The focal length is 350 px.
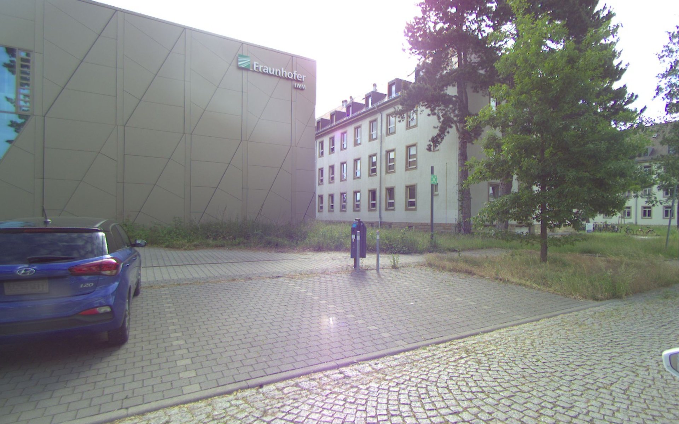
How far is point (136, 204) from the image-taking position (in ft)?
51.7

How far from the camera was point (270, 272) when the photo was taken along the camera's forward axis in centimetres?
864

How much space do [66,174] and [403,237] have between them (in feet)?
46.7

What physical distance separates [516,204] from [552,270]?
2356 millimetres

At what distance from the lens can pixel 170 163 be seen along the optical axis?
646 inches

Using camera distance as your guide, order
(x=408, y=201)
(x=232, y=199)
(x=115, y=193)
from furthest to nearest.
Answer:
(x=408, y=201) → (x=232, y=199) → (x=115, y=193)

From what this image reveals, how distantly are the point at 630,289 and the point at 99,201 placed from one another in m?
18.6

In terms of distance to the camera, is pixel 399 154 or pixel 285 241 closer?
pixel 285 241

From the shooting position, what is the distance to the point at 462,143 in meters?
22.2

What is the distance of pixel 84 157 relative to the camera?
14782mm

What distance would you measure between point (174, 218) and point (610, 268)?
1561 cm

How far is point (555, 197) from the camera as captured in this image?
9.37 meters

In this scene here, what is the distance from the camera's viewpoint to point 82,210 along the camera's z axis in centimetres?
1474

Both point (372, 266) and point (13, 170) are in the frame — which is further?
point (13, 170)

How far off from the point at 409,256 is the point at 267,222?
660 centimetres

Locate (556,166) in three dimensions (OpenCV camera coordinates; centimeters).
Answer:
(583, -124, 947)

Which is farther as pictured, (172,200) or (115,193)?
(172,200)

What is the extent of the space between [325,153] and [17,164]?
33.2m

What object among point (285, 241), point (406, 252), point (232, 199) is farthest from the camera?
point (232, 199)

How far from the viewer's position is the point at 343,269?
951cm

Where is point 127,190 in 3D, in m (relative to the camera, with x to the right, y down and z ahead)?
(-9.62, -1.02, 15.60)

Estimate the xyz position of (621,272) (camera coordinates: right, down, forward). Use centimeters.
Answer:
(629, 125, 785)

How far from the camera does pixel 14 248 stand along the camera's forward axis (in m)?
4.01
